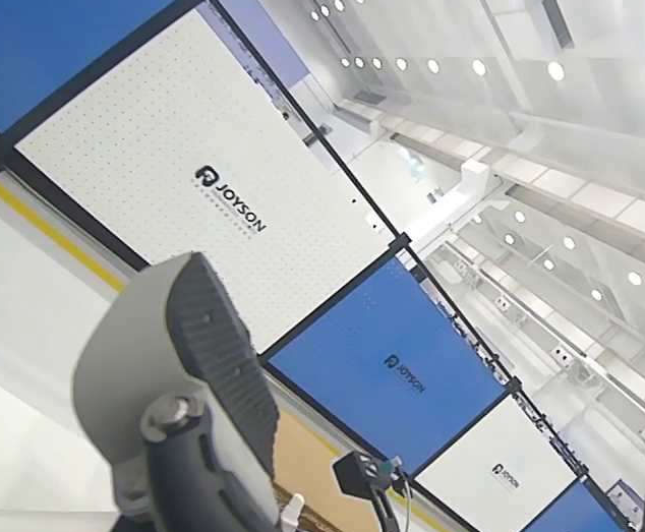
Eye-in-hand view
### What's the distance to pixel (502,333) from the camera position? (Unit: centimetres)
1180 cm

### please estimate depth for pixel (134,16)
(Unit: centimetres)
218 cm

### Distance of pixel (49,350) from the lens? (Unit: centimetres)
180 cm

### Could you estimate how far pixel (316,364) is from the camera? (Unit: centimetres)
297 cm

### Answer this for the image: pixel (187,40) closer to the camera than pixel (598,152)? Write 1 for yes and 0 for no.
1

